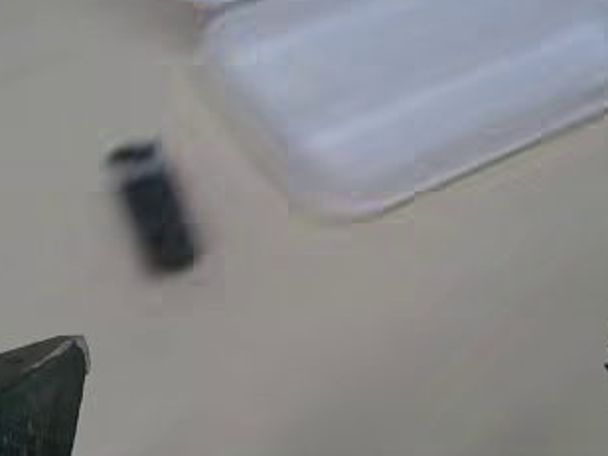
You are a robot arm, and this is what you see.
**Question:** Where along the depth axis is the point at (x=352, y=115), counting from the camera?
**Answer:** Approx. 25.7cm

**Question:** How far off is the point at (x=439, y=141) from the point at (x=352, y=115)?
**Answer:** Approx. 2.9cm

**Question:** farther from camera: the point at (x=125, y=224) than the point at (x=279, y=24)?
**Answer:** No

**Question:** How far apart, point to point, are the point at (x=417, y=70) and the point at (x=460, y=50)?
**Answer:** Approx. 2.0cm

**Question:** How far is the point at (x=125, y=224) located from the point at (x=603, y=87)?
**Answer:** Approx. 16.3cm

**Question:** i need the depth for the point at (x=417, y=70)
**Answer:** Approx. 27.2cm

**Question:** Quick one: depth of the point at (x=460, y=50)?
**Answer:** Approx. 27.9cm

